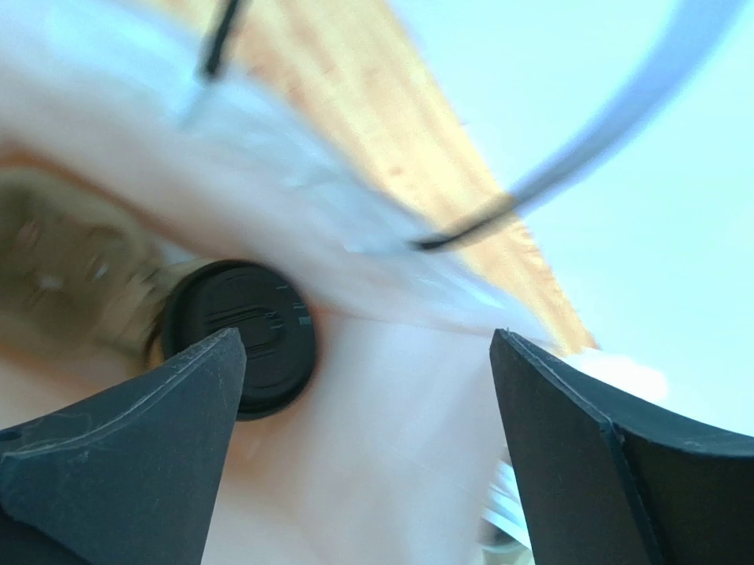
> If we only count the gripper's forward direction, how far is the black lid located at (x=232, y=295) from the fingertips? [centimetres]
About 8.1 cm along the axis.
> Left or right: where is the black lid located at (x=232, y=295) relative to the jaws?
The answer is left.
